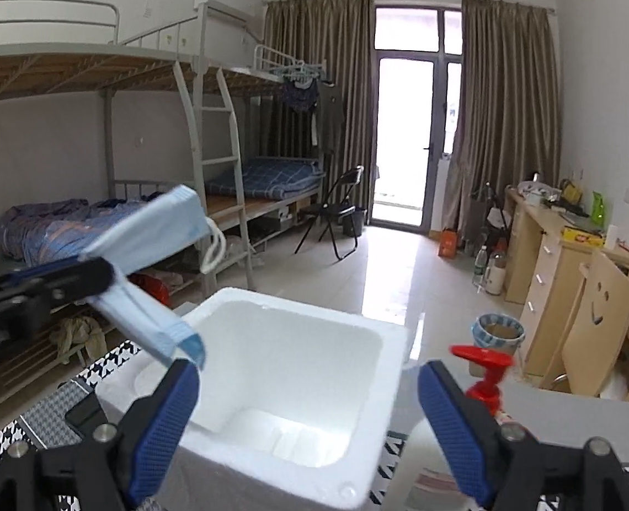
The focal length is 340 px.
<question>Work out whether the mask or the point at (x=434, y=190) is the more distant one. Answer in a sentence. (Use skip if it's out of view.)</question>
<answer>It would be the point at (x=434, y=190).</answer>
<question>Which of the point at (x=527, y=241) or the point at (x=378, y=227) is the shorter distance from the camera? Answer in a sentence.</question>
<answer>The point at (x=527, y=241) is the nearer one.</answer>
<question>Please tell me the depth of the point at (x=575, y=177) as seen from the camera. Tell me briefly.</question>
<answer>Looks like 2.21 m.</answer>
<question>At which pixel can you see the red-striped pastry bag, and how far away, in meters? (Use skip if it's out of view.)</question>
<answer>skip</answer>
